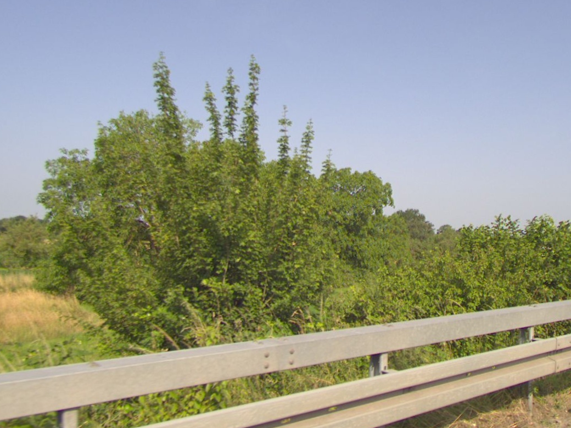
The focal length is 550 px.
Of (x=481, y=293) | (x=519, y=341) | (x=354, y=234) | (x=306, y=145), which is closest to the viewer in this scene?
(x=306, y=145)

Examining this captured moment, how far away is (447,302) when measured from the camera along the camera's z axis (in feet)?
30.0

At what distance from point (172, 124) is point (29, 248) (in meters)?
67.2

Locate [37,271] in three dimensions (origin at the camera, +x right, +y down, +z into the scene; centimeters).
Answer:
(-1608, 368, 3685)

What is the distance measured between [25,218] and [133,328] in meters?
69.6

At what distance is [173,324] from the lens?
657 cm

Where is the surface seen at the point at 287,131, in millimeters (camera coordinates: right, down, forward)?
(37, -951, 6621)

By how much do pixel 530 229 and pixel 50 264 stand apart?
32.5m

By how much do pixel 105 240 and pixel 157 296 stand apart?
3.88ft

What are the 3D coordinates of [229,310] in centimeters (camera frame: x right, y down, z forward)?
(-68, 115, 674)

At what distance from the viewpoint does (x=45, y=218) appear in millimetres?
33076

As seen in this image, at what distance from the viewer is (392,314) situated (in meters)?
8.82

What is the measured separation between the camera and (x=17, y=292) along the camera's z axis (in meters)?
29.1

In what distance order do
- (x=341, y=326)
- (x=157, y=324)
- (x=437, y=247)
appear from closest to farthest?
1. (x=157, y=324)
2. (x=341, y=326)
3. (x=437, y=247)

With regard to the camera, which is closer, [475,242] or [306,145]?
[306,145]

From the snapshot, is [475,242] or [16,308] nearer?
[475,242]

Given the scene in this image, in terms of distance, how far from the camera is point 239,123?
678 centimetres

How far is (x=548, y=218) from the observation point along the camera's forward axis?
12330mm

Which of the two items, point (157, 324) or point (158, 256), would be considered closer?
point (157, 324)

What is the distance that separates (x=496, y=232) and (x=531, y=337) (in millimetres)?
2392

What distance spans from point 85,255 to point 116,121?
26.2 m

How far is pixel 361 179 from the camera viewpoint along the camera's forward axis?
63979 mm

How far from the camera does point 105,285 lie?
288 inches
